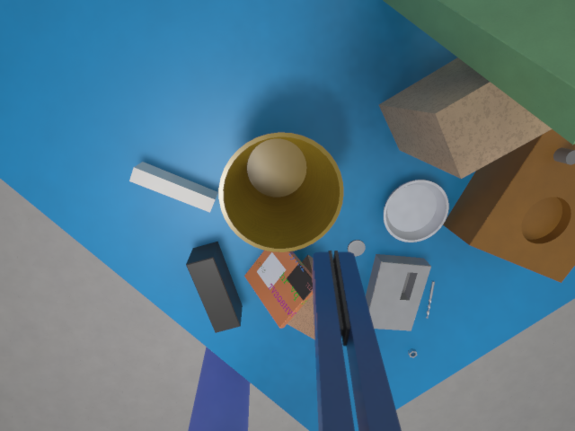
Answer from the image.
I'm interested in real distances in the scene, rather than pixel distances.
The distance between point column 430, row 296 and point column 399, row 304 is 1.8 in.
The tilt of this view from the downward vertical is 21 deg.
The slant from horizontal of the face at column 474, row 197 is 90 deg.
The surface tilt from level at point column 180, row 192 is 1 deg.
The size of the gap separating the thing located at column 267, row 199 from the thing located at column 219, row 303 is 2.4 in.
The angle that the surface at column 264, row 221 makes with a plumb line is 9 deg.
